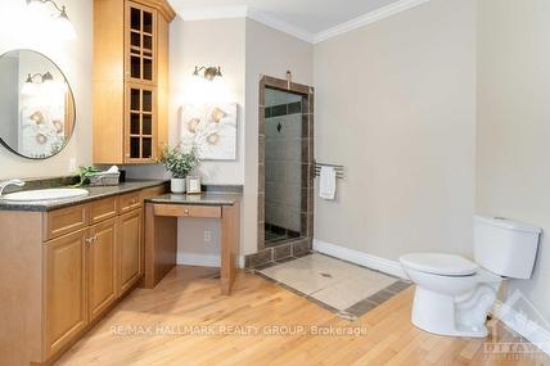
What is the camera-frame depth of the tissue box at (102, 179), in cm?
252.1
